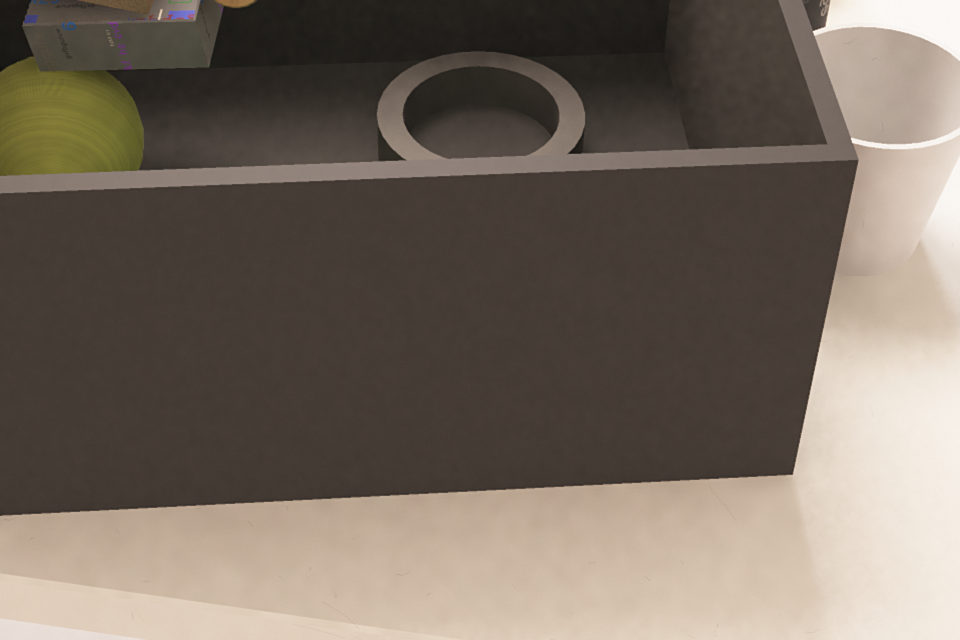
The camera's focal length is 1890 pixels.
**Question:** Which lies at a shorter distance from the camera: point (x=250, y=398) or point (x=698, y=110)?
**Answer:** point (x=250, y=398)

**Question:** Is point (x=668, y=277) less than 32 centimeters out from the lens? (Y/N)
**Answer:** N

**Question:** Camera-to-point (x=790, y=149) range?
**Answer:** 67.3 centimeters

